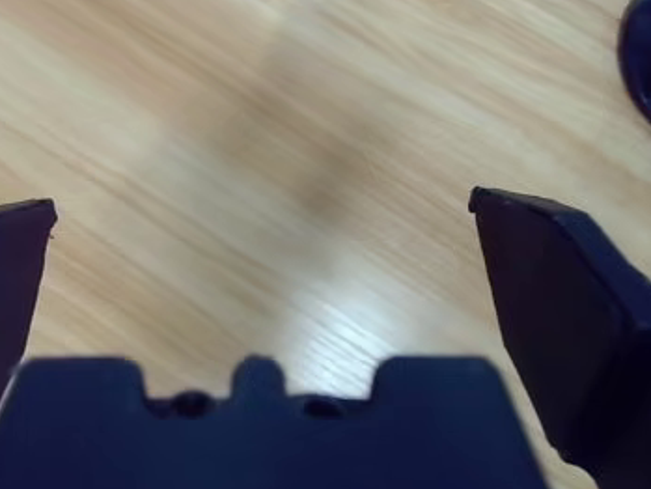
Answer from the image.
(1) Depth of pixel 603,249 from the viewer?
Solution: Around 93 mm.
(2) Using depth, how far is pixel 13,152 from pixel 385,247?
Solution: Approximately 216 mm.
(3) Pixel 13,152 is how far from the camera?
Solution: 295 mm from the camera.
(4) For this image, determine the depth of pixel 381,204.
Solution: 312 mm from the camera.
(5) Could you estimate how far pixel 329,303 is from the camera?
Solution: That's 307 mm.
